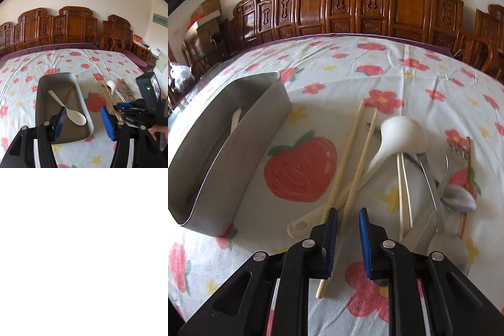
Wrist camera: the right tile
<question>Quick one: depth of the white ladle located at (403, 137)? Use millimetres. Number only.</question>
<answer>133</answer>
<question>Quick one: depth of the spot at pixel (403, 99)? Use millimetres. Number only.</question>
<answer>194</answer>
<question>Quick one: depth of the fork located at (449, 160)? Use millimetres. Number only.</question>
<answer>123</answer>
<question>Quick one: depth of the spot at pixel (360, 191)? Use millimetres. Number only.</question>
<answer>137</answer>
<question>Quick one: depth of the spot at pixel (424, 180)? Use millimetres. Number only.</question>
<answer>134</answer>
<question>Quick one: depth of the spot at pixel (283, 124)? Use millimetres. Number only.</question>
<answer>192</answer>
